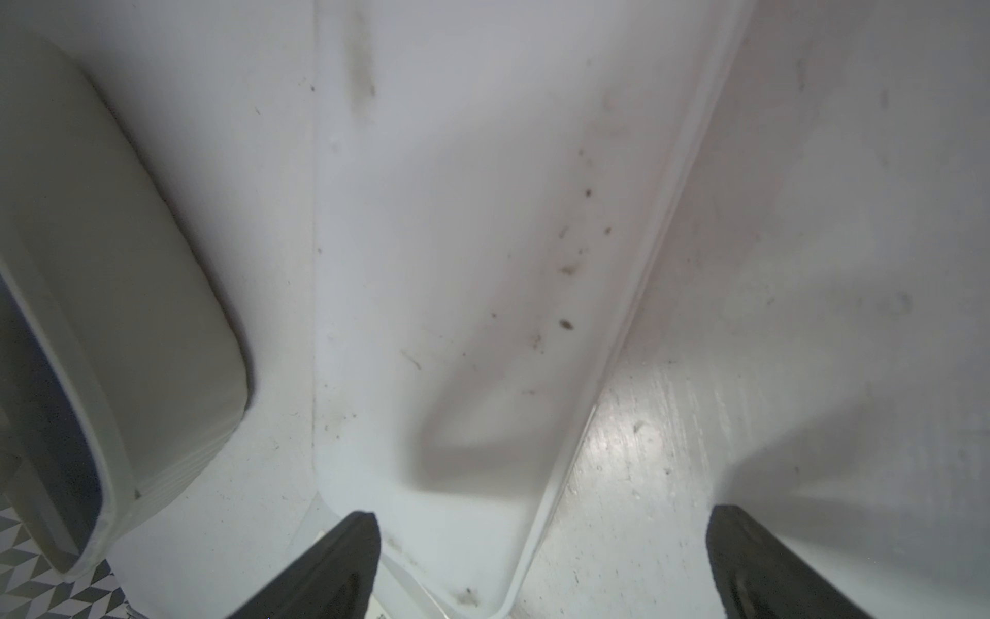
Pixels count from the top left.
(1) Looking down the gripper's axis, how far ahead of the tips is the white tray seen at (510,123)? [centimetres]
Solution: 2.2 centimetres
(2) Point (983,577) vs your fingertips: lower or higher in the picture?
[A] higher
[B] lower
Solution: [B] lower
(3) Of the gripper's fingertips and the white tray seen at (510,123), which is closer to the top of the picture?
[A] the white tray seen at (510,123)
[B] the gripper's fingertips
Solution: [A] the white tray seen at (510,123)
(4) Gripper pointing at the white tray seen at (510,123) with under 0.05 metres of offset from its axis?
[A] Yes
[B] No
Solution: [B] No
